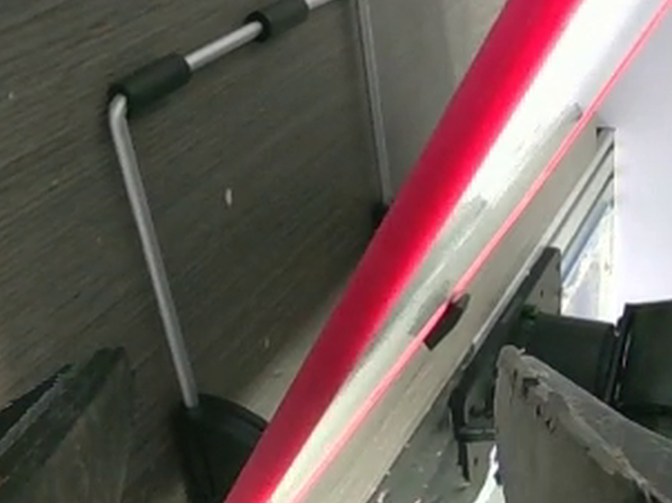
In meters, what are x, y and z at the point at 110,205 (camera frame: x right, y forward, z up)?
(-0.064, 0.246, 0.013)

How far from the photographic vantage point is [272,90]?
311 mm

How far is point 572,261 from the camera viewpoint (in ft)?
2.393

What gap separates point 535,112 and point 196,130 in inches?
6.70

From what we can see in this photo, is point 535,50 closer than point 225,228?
Yes

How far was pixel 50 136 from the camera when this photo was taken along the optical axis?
22.3 cm

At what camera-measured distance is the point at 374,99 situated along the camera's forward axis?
378 mm

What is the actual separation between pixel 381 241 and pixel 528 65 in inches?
1.13

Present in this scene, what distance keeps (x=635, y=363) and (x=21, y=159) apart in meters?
0.411

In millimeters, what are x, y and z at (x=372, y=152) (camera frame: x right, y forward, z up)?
(16, 385, 43)

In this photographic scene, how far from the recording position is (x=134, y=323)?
10.24 inches

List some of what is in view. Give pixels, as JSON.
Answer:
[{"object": "wire stand", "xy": [152, 232]}]

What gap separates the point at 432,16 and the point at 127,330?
244mm

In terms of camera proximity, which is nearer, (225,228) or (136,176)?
(136,176)

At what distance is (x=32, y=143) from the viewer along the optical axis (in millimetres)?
218

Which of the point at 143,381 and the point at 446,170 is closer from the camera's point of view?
the point at 446,170

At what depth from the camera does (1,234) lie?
213 millimetres

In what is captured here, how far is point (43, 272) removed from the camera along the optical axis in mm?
227
